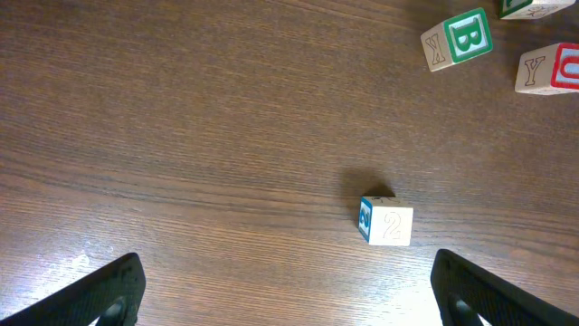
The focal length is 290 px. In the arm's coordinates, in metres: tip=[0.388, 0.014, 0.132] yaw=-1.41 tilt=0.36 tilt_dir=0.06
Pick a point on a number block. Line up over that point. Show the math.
Number block: pixel (384, 222)
Where the gripper would land: (282, 189)
Gap right in the image ≈ 0.074 m
Gap up in the image ≈ -0.019 m
Image right, in the arm's axes = (cos(yaw), sin(yaw)) = (cos(-1.41), sin(-1.41)) = (0.160, -0.987)
Image up, in the arm's axes = (-sin(yaw), cos(yaw)) = (0.987, 0.160)
Move = gap right * image right + gap up * image up = 0.074 * (0.160, -0.987) + (-0.019) * (0.987, 0.160) = (-0.007, -0.076) m
New position = tip + move = (0.388, 0.014) + (-0.007, -0.076) = (0.381, -0.062) m
Distance to move = sqrt((-0.007)^2 + (-0.076)^2) = 0.076 m
Lined up already (within 0.02 m)? 0.076 >= 0.02, so no
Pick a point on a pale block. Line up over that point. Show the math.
Pale block: pixel (547, 75)
Where the gripper would land: (282, 189)
Gap right in the image ≈ 0.188 m
Gap up in the image ≈ 0.086 m
Image right, in the arm's axes = (cos(yaw), sin(yaw)) = (cos(-1.41), sin(-1.41)) = (0.160, -0.987)
Image up, in the arm's axes = (-sin(yaw), cos(yaw)) = (0.987, 0.160)
Move = gap right * image right + gap up * image up = 0.188 * (0.160, -0.987) + 0.086 * (0.987, 0.160) = (0.115, -0.172) m
New position = tip + move = (0.388, 0.014) + (0.115, -0.172) = (0.503, -0.158) m
Distance to move = sqrt(0.115^2 + (-0.172)^2) = 0.207 m
Lined up already (within 0.02 m)? 0.207 >= 0.02, so no
